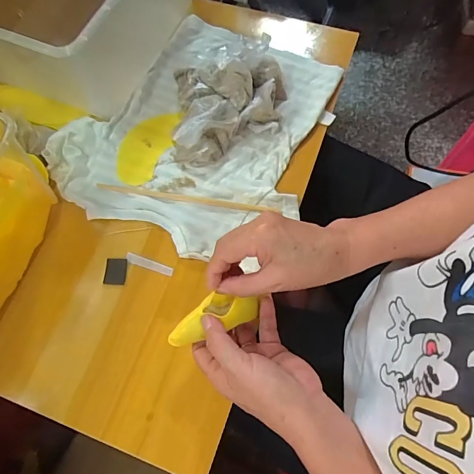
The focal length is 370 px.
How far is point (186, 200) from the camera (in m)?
0.45
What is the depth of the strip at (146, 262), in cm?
42.8
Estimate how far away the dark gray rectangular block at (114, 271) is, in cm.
42.5
